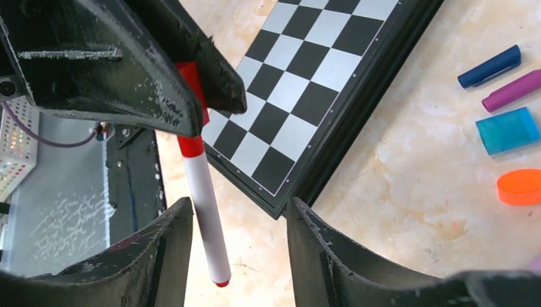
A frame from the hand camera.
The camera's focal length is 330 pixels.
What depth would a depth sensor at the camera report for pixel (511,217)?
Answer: ~23.0cm
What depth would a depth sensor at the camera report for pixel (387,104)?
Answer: ~30.6cm
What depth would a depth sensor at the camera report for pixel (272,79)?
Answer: ~34.5cm
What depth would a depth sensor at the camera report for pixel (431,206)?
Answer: ~25.8cm
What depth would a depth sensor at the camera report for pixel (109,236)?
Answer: ~47.8cm
